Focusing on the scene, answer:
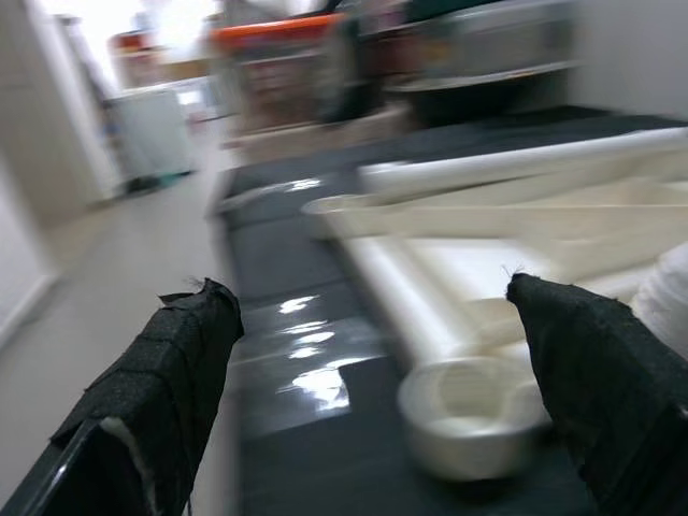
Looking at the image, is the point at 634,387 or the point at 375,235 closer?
the point at 634,387

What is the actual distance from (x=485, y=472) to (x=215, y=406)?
0.593 feet

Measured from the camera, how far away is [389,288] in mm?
383

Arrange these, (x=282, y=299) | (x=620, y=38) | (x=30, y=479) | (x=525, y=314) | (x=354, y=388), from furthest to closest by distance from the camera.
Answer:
(x=620, y=38)
(x=282, y=299)
(x=354, y=388)
(x=525, y=314)
(x=30, y=479)

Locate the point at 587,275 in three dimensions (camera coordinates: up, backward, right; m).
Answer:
(-0.015, -0.356, 0.193)

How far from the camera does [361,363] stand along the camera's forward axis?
33.6cm

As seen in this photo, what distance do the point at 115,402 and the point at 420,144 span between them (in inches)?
33.36

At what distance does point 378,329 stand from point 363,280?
0.245 feet

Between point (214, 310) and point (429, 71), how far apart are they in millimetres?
998

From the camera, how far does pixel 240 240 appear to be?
1.951 ft

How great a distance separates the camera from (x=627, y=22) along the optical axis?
812 millimetres

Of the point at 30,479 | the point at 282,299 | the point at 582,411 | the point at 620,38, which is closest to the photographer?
the point at 30,479

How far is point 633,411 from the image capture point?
6.7 centimetres

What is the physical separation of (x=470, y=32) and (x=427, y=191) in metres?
0.59

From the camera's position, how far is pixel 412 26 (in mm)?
960

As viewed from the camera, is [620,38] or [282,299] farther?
[620,38]

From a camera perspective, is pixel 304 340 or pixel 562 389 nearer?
pixel 562 389

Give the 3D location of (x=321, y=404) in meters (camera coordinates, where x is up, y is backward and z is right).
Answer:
(-0.103, -0.306, -0.020)

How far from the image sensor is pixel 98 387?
6.4 centimetres

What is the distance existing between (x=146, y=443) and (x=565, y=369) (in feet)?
0.24

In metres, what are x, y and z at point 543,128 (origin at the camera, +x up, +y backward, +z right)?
(0.244, -0.823, 0.363)

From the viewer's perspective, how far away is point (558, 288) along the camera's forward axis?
0.09 meters

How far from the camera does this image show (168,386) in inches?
2.67
